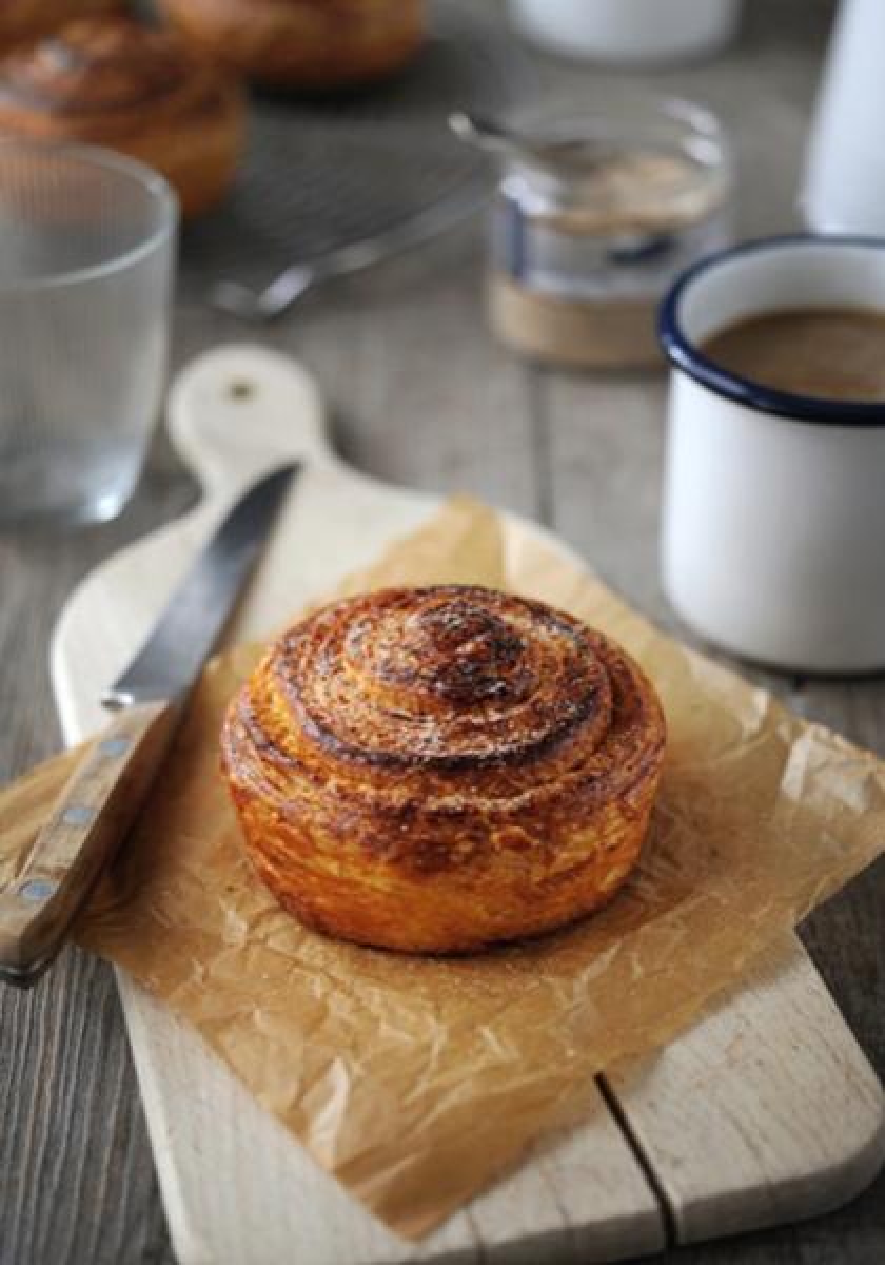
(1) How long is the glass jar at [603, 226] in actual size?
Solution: 9cm
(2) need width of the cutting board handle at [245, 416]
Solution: 5cm
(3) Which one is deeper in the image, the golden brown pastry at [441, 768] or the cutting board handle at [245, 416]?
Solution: the cutting board handle
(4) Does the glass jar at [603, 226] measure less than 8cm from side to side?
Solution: yep
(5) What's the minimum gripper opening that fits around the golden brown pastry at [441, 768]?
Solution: 10cm
